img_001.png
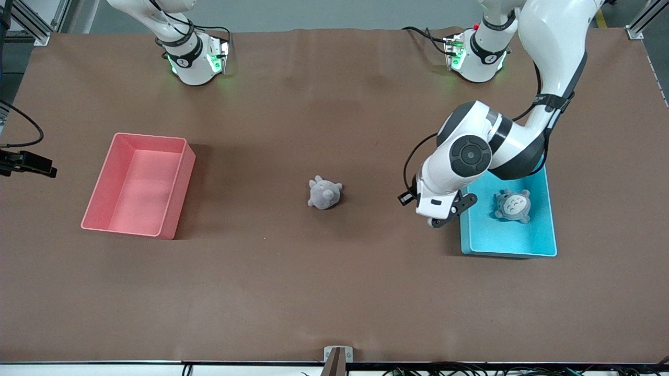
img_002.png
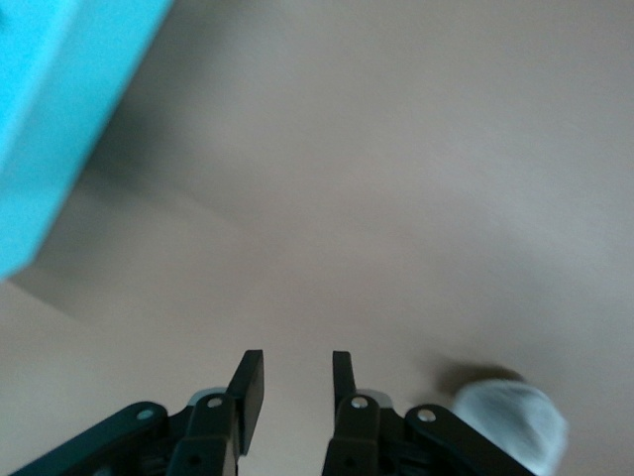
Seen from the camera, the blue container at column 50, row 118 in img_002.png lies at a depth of 0.225 m.
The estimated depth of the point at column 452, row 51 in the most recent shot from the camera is 0.276 m.
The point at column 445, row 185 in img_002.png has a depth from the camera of 0.307 m.
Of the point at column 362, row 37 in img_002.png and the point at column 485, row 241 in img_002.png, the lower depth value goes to the point at column 362, row 37 in img_002.png.
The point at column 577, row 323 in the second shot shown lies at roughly 0.341 m from the camera.
